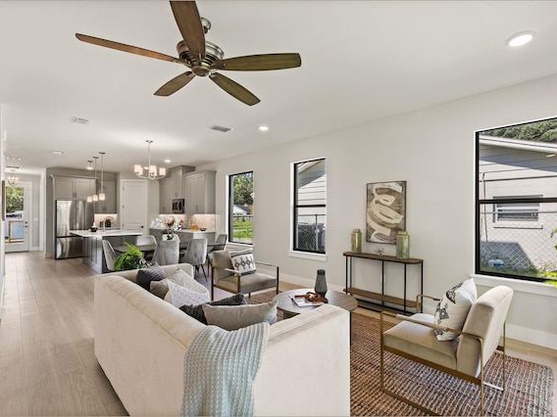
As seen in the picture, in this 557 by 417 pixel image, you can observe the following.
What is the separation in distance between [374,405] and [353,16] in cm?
277

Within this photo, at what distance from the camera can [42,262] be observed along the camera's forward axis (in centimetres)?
832

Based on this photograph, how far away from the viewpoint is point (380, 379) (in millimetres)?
2292

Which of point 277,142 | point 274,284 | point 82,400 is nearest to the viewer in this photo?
point 82,400

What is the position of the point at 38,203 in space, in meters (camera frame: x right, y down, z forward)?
(-8.64, -0.20, 11.31)

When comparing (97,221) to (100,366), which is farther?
(97,221)

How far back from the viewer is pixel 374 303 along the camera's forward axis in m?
4.35

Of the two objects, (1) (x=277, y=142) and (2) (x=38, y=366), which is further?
(1) (x=277, y=142)

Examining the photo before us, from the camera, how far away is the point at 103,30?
2334 mm

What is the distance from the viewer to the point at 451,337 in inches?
82.2

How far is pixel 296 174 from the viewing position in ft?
19.5

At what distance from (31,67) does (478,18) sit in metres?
3.82

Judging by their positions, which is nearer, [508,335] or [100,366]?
[100,366]

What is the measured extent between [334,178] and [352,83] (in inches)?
80.6

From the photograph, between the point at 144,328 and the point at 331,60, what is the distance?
2.55 meters

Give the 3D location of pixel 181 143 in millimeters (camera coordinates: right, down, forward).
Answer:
(-1892, -1288, 6037)

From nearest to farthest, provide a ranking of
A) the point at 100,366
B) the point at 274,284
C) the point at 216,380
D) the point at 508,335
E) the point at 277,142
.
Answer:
1. the point at 216,380
2. the point at 100,366
3. the point at 508,335
4. the point at 274,284
5. the point at 277,142

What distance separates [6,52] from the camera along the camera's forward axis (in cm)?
267

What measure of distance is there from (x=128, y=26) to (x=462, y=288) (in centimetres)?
318

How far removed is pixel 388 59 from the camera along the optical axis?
266cm

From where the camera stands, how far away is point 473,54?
2.55 metres

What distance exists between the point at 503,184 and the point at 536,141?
0.54 metres

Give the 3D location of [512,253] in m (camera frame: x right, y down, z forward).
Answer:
(2.66, 0.50, 3.29)
